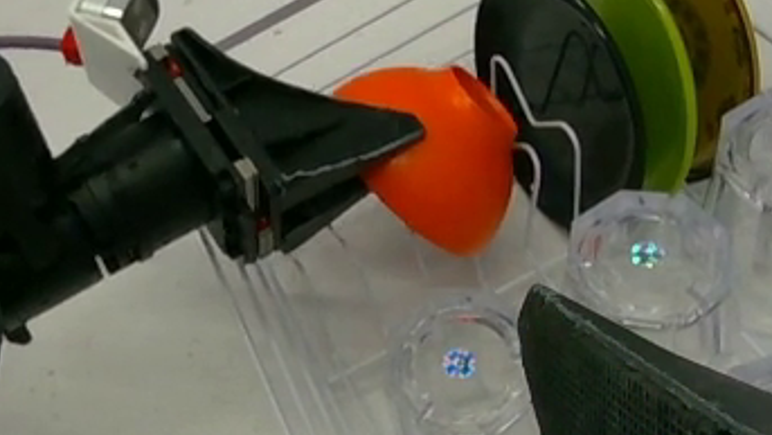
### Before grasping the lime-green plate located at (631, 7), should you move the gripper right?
yes

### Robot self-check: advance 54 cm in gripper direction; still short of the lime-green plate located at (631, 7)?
no

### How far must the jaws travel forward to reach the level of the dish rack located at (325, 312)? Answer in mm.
190

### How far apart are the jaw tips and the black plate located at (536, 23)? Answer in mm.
349

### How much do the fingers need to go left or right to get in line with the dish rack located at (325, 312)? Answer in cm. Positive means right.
3.9

